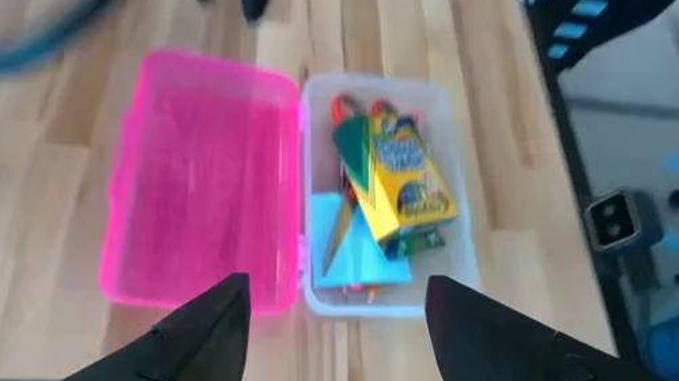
how far ahead of the gripper tips is the light-blue notepad along its axis
Give it in centimeters. Roughly is fine.
Answer:
22 cm from the fingertips.
Does the light-blue notepad lie on the left-hand or right-hand side of the gripper?
Answer:
Confirmed: right.
How much left-right adjustment before the fingers are lined up with the lid? Give it in centimeters. Roughly is fine.
Answer:
Roughly 10 cm left.
Give the straight-line distance between the yellow-green crayon pack and the tool tip. Give it in centimeters. Roughly is fine.
Answer:
It's 24 cm.
Going 10 cm along the direction the fingers point: short of the lid still? (Y/N)
Answer:
Y
